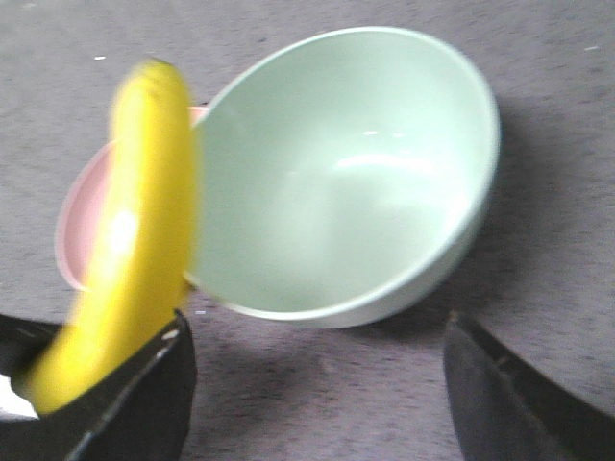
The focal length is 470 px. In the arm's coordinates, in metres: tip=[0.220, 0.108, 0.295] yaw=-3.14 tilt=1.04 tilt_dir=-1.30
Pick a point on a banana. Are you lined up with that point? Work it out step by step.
Banana: at (139, 261)
Going straight down, the gripper lands at: (456, 457)
Gap right in the image: about -0.086 m
Gap up in the image: about 0.059 m
Image right, in the arm's axes = (cos(yaw), sin(yaw)) = (cos(-3.14), sin(-3.14)) = (-1.000, -0.002)
Image up, in the arm's axes = (-sin(yaw), cos(yaw)) = (0.002, -1.000)
Move = gap right * image right + gap up * image up = -0.086 * (-1.000, -0.002) + 0.059 * (0.002, -1.000) = (0.086, -0.059) m
Target = tip + move = (0.220, 0.108) + (0.086, -0.059) = (0.306, 0.049) m
Length of the move = sqrt(0.086^2 + (-0.059)^2) = 0.104 m
Lined up (within 0.02 m)? 0.104 >= 0.02, so no
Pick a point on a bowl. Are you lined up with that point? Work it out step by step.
Bowl: at (349, 162)
Going straight down, the gripper lands at: (456, 457)
Gap right in the image: about -0.033 m
Gap up in the image: about 0.200 m
Image right, in the arm's axes = (cos(yaw), sin(yaw)) = (cos(-3.14), sin(-3.14)) = (-1.000, -0.002)
Image up, in the arm's axes = (-sin(yaw), cos(yaw)) = (0.002, -1.000)
Move = gap right * image right + gap up * image up = -0.033 * (-1.000, -0.002) + 0.200 * (0.002, -1.000) = (0.033, -0.200) m
Target = tip + move = (0.220, 0.108) + (0.033, -0.200) = (0.253, -0.092) m
Length of the move = sqrt(0.033^2 + (-0.200)^2) = 0.203 m
Lined up (within 0.02 m)? 0.203 >= 0.02, so no
